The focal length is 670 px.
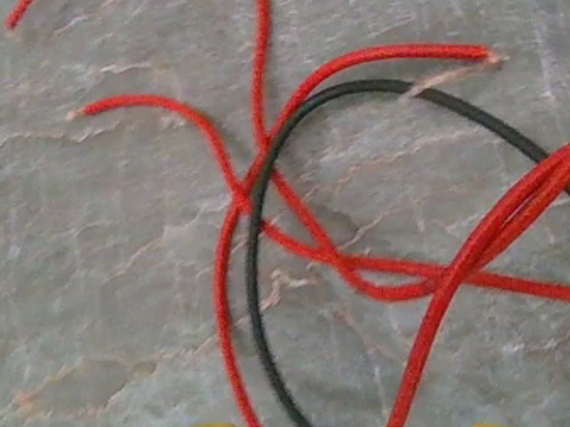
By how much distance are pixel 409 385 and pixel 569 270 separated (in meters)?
0.045

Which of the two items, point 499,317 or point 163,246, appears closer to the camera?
point 499,317

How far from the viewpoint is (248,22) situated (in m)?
0.197

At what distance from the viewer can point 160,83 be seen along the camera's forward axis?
0.715 ft

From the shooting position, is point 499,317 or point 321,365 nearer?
point 499,317

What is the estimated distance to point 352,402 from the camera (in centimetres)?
17.0

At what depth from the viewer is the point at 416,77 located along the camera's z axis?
0.538ft

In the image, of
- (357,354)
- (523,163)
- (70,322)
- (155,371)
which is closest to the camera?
(523,163)

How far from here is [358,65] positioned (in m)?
0.174

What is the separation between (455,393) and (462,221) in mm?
41

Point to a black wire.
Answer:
[257,316]

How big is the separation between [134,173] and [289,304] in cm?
7.4

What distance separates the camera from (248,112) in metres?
0.195

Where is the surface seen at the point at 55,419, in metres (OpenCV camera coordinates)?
(-0.079, 0.072, 0.239)

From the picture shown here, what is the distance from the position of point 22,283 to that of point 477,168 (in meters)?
0.177

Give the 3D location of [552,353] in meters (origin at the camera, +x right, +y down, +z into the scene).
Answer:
(0.059, 0.031, 0.141)

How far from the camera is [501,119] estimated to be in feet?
0.493

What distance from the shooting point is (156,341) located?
0.212 meters
